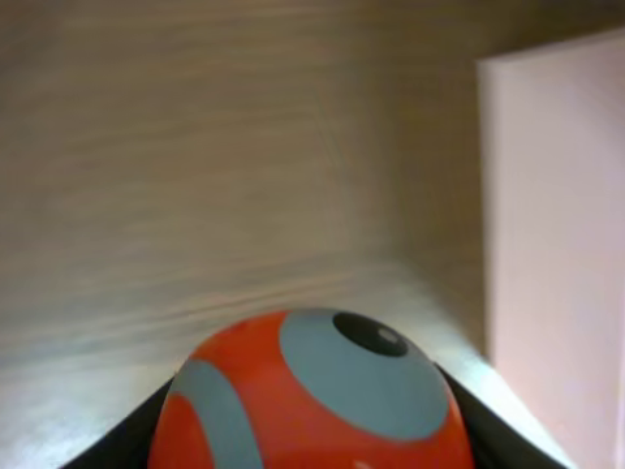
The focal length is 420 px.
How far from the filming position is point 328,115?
0.22 meters

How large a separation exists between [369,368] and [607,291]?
133 mm

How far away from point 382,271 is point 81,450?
212mm

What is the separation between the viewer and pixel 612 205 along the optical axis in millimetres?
145

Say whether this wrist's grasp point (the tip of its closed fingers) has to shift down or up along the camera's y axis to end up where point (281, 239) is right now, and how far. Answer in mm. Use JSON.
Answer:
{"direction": "up", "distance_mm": 31}

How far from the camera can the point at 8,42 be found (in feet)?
0.64

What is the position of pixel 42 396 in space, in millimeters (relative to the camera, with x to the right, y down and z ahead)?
(-157, 94, 244)

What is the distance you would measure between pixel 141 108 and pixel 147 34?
1.35 inches

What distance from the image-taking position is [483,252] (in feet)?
0.80

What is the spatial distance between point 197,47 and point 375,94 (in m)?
0.09

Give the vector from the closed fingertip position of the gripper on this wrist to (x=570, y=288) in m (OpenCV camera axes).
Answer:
(0.109, -0.011, 0.081)

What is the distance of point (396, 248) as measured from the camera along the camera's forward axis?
0.24 metres

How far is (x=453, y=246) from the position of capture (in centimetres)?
24.2

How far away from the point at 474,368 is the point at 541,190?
0.13 m

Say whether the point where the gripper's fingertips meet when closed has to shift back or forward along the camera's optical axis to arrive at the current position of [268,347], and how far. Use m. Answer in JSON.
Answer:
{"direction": "back", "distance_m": 0.027}

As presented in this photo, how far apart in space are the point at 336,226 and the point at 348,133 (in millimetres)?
50

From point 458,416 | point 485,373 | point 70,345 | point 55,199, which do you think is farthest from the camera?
point 485,373

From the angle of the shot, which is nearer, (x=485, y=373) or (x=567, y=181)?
(x=567, y=181)

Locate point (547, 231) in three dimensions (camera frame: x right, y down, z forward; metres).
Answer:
(0.105, -0.001, 0.186)

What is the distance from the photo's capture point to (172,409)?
0.07 metres

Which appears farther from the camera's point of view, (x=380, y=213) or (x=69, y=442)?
(x=69, y=442)

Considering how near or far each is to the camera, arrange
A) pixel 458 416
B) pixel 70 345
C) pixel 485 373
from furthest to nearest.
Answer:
pixel 485 373
pixel 70 345
pixel 458 416

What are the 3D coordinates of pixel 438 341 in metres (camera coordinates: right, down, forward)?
(0.077, 0.066, 0.258)

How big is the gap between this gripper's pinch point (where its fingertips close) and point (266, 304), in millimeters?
148

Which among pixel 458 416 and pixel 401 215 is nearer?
pixel 458 416

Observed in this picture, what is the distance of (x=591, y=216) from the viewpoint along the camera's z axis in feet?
0.51

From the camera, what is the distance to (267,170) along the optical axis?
22.1 cm
